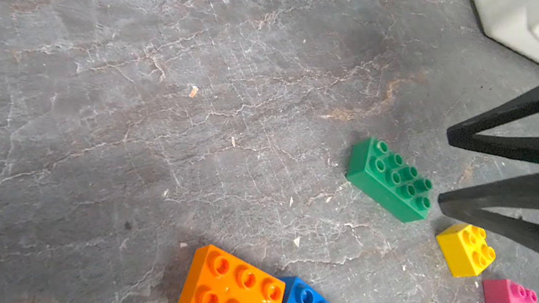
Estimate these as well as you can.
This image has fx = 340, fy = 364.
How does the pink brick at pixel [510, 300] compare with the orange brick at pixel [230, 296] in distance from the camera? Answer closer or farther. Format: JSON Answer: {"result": "farther"}
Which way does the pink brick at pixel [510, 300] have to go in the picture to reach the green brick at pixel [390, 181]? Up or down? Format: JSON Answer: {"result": "up"}
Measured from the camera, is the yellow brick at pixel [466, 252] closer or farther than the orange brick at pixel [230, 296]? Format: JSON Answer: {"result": "farther"}
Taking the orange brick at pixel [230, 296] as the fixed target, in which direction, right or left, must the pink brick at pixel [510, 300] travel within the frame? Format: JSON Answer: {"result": "left"}
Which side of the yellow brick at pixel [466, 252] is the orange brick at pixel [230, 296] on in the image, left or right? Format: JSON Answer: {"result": "left"}
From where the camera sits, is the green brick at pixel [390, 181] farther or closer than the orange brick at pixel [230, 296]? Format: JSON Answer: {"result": "farther"}
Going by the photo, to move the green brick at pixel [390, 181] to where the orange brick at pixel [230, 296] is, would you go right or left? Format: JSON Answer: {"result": "left"}
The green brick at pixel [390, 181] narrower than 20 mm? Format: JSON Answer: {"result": false}
